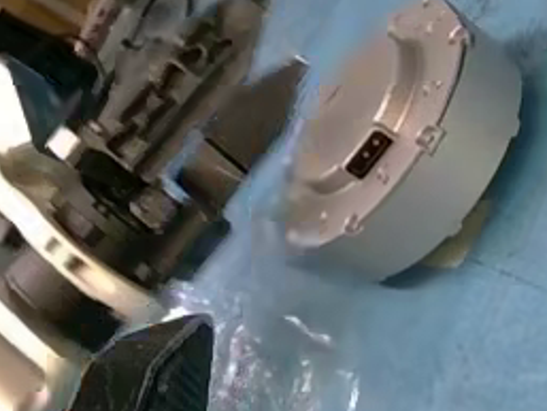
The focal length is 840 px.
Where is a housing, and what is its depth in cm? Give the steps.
Location: (405, 139)
Endpoints: (329, 265), (469, 23)
Apparent span = √((469 - 329)² + (265 - 23)²) = 280 px
True span ≈ 9.0 cm
Distance = focal length × true span / apparent span = 840 × 9.0 / 280 = 27.0 cm
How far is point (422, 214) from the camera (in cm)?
26.0
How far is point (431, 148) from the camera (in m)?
0.248
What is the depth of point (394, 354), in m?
0.295
